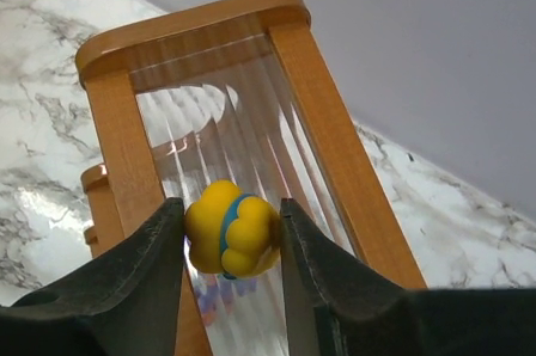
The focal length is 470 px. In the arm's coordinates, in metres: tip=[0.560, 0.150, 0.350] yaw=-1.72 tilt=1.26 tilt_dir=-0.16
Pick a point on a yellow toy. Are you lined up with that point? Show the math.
Yellow toy: pixel (231, 229)
Spot straight below the gripper: (232, 209)
Error right in the picture: about 0.000 m
Error up in the picture: about -0.010 m
Picture right, in the arm's axes = (cos(yaw), sin(yaw)) = (cos(-1.72), sin(-1.72)) = (-0.149, -0.989)
Picture up, in the arm's axes = (-sin(yaw), cos(yaw)) = (0.989, -0.149)
Move = error right * picture right + error up * picture up = 0.000 * (-0.149, -0.989) + (-0.010) * (0.989, -0.149) = (-0.010, 0.001) m
New position = tip + move = (0.560, 0.150) + (-0.010, 0.001) = (0.550, 0.151) m
Length of the move = sqrt((-0.010)^2 + 0.001^2) = 0.010 m
Lined up (within 0.02 m)? 0.010 < 0.02, so yes
